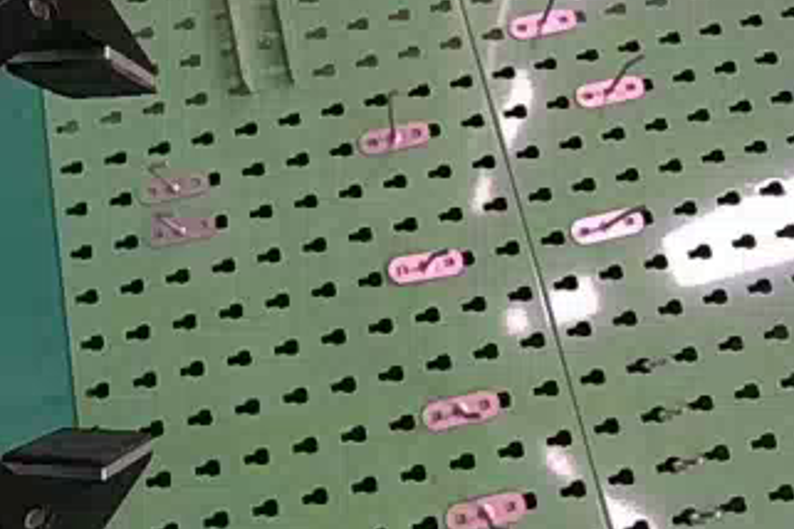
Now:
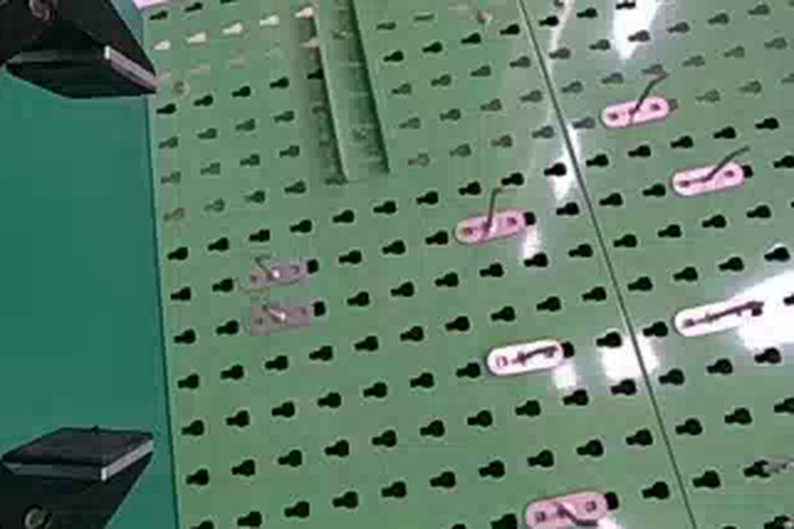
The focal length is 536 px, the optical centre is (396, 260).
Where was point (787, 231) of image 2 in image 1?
[681, 143]
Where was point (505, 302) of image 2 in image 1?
[408, 213]
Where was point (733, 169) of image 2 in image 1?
[634, 82]
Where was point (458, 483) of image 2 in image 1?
[360, 387]
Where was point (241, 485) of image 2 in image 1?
[143, 398]
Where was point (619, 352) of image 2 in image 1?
[517, 259]
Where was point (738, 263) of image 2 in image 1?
[634, 174]
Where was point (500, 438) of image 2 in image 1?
[401, 345]
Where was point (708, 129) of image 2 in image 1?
[613, 43]
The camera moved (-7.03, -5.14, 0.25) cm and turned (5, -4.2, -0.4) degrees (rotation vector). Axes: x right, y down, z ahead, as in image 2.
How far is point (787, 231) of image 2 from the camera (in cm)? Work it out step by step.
In image 1: (681, 143)
Lens distortion: small
Corrected for the turn = (681, 143) rotated by (-5, 4.2, 0.4) degrees = (729, 189)
Parallax in x = 729 - 787 = -58 px
Pixels from centre = 729 - 396 = 333 px
Depth = (focal length * move right - pixels from centre * move ahead) / parallax = (536 * (-7.03) - 333 * 0.25) / (-58) = (-3768.08 - 83.25) / (-58) = -3851.33 / (-58) = 66.4 cm
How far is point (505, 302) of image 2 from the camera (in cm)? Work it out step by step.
In image 1: (408, 213)
Lens distortion: small
Corrected for the turn = (408, 213) rotated by (-5, 4.2, 0.4) degrees = (448, 260)
Parallax in x = 448 - 505 = -57 px
Pixels from centre = 448 - 396 = 52 px
Depth = (focal length * move right - pixels from centre * move ahead) / parallax = (536 * (-7.03) - 52 * 0.25) / (-57) = (-3768.08 - 13) / (-57) = -3781.08 / (-57) = 66.3 cm
